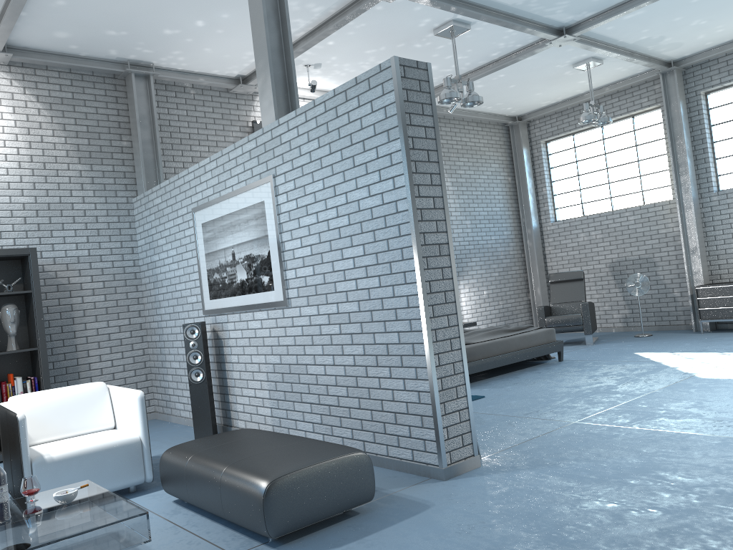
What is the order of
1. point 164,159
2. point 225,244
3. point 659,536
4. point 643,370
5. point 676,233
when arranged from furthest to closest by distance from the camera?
point 676,233, point 164,159, point 643,370, point 225,244, point 659,536

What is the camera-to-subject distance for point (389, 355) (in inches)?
157

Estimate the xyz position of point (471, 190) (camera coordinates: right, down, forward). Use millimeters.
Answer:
(1805, -1460, 10928)

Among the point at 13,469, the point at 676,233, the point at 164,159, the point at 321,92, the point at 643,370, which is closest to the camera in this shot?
the point at 13,469

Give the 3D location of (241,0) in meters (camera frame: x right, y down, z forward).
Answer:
(-1.18, -2.58, 5.97)

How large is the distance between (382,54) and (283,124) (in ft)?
11.6

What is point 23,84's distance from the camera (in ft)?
21.7

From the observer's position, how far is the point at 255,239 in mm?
5125

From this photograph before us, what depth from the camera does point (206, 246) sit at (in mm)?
5813

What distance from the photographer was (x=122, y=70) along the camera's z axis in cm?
704

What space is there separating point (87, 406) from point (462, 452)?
269cm

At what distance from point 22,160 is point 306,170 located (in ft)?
12.2

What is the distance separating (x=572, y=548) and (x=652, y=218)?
853 cm

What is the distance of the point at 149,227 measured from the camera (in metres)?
6.89

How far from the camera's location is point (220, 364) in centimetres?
581

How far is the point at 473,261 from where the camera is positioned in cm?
1079

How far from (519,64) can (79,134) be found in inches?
225

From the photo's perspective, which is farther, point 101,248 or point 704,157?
point 704,157

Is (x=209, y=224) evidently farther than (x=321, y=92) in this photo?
No

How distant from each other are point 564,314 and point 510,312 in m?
1.49

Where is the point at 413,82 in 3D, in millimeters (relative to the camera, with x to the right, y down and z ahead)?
(283, -1159, 3826)

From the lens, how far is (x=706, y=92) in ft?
30.8

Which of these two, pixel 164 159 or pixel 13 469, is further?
pixel 164 159
